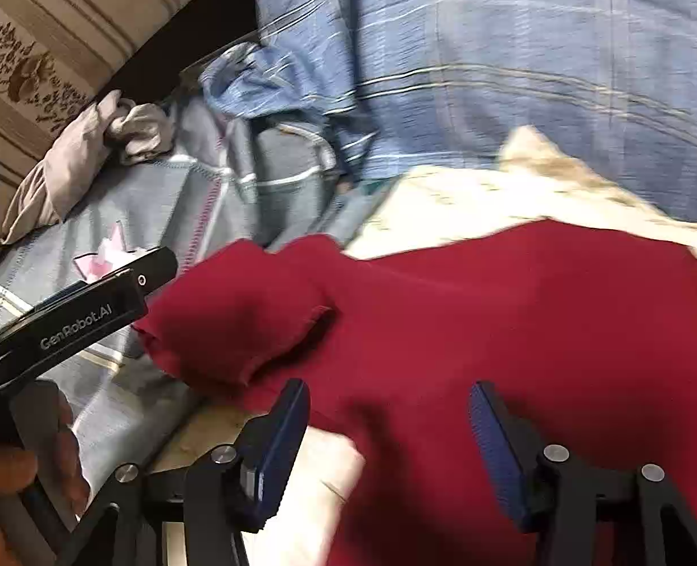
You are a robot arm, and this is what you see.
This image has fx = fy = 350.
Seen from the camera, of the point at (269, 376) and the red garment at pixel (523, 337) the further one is the point at (269, 376).
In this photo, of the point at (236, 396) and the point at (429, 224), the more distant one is the point at (429, 224).
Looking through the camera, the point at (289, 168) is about 34.1 cm away.
